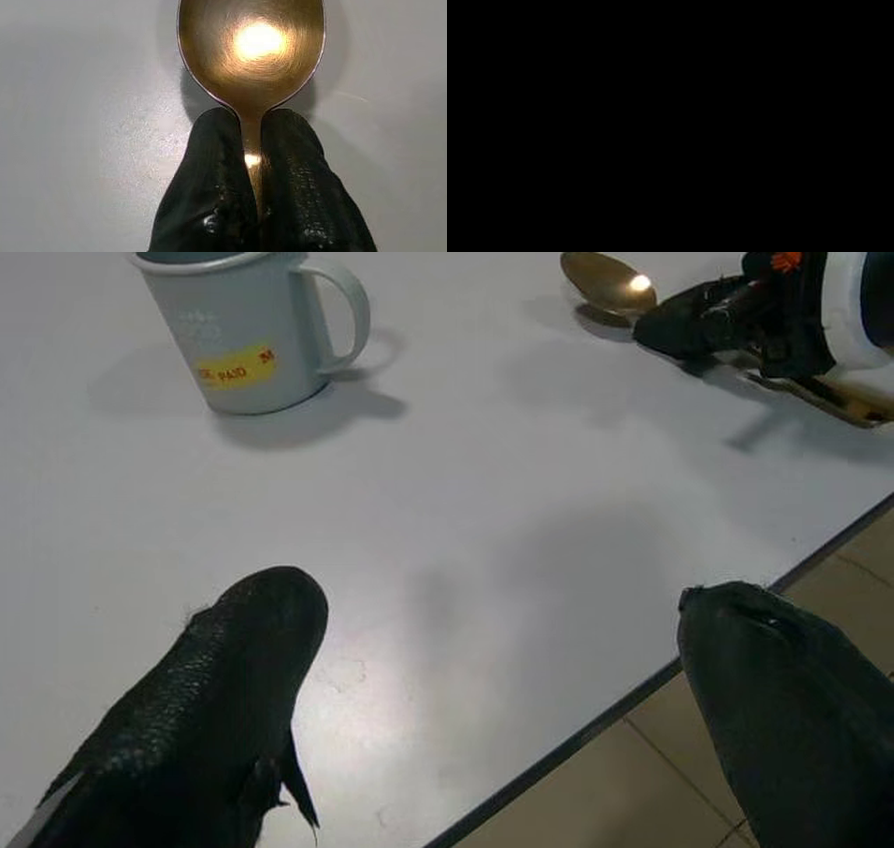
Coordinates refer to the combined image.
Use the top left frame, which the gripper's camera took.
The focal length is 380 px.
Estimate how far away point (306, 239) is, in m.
0.060
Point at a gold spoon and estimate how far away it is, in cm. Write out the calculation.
Pixel: (252, 18)
Edges: (178, 33), (307, 80)
Size in pixels = sqrt((307 - 178)**2 + (80 - 33)**2) = 137 px
Physical size ~ 4.0 cm
Distance from the camera = focal length * physical size / size in pixels = 380 * 4.0 / 137 = 11.1 cm
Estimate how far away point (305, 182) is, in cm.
6.8
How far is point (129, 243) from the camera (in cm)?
10.9
